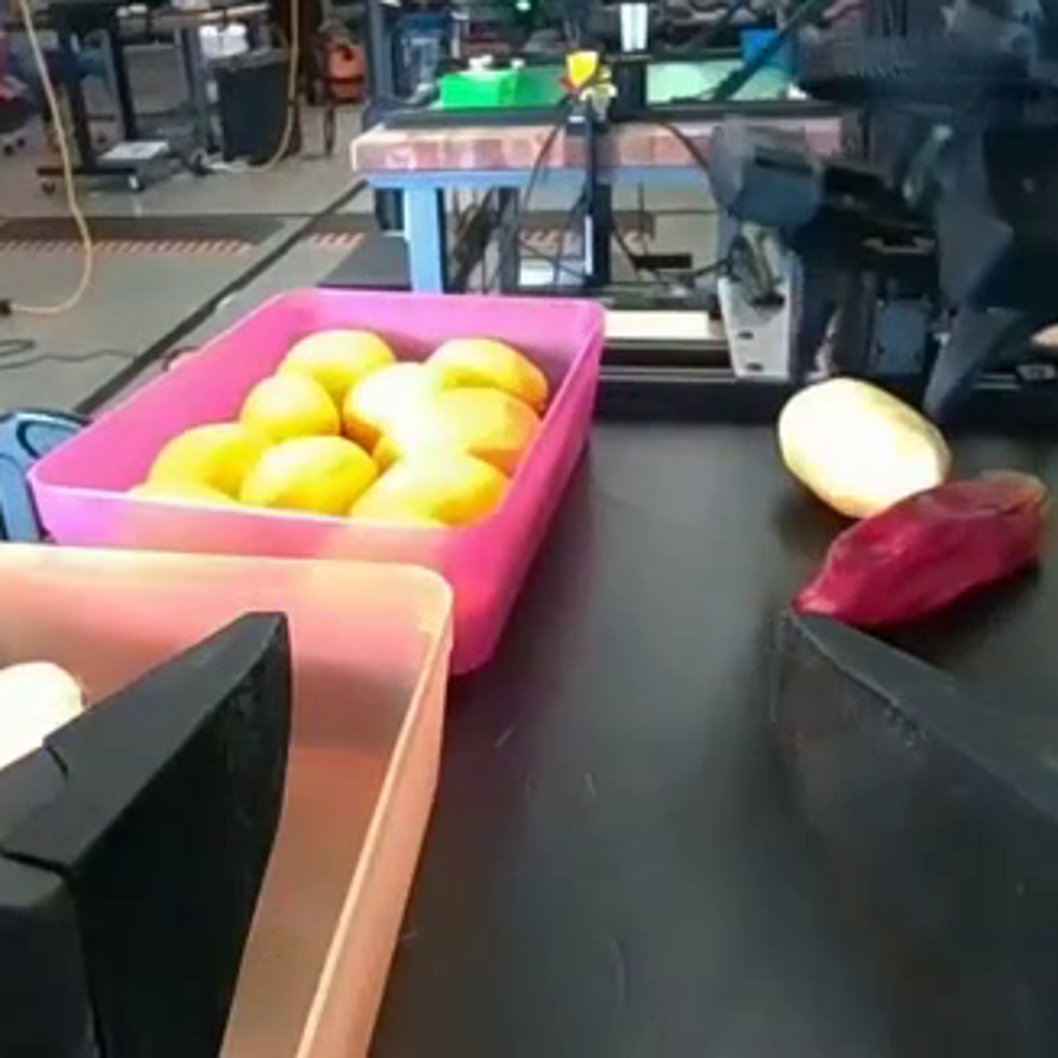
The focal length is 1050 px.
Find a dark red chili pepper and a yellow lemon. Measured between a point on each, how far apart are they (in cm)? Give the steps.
Dark red chili pepper: pixel (949, 538), depth ≈ 39.4 cm
Yellow lemon: pixel (289, 409), depth ≈ 50.4 cm
Difference in the image plane ≈ 27.1 cm
Depth difference = 50.4 - 39.4 = 11.0 cm
Distance = √(difference in the image plane² + depth difference²) = √(27.1² + 11.0²) = 29.2 cm
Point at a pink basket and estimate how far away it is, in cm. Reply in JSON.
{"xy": [490, 574], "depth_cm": 36.7}
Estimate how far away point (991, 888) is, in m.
0.071
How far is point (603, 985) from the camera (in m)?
0.264
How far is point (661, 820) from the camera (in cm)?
31.3
